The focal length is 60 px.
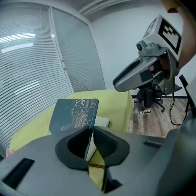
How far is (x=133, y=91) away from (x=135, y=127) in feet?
3.59

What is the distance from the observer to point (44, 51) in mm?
341

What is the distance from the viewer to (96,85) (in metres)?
1.23

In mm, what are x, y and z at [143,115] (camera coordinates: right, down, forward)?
(950, 365, 1036)

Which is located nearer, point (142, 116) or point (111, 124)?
point (111, 124)

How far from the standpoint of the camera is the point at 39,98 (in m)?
0.36

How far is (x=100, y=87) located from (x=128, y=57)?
1.02m

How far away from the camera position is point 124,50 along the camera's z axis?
3.622 feet

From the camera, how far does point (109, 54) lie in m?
1.26

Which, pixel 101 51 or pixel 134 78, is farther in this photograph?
pixel 101 51

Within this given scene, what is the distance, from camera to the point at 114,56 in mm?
1248

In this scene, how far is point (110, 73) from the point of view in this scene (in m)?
1.48

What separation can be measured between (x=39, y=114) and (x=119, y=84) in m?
0.61

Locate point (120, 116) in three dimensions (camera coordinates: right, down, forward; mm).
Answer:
(82, 65, 200)

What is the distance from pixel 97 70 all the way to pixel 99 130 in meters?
1.38

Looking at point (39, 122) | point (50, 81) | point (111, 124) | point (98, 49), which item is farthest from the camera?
point (98, 49)

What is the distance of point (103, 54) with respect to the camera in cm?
130.1
